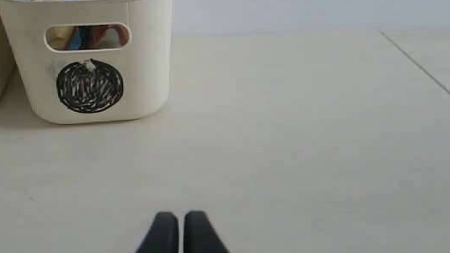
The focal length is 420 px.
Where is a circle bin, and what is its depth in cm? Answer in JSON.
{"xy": [116, 84], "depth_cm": 43.6}
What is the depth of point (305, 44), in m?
0.646
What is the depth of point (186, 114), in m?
0.487
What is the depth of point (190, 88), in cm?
53.5
